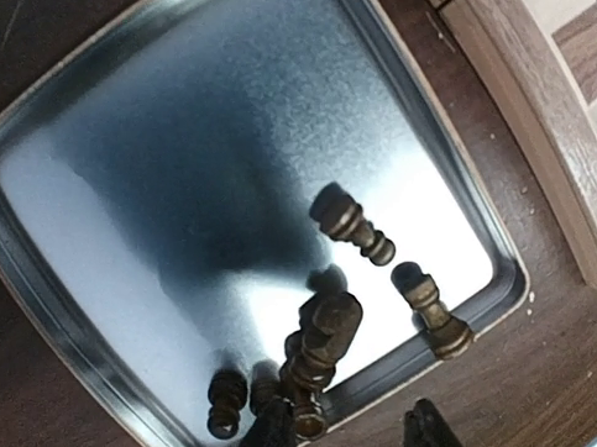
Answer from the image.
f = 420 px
How far must the end effector move forward until its tips are level with the silver tray near (x=187, y=141)?
Answer: 69 millimeters.
Is the gripper lined up with the silver tray near (x=187, y=141) to within 50 millimeters?
Answer: no
